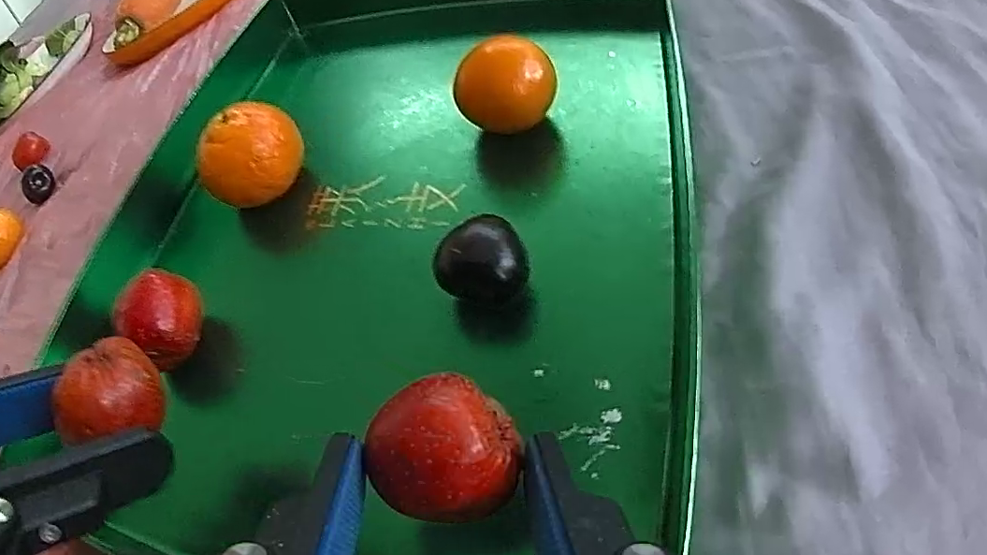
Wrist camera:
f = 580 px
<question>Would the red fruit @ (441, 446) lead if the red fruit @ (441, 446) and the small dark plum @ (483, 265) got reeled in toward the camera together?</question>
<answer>yes</answer>
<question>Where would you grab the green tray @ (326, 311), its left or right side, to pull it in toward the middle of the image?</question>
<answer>right</answer>
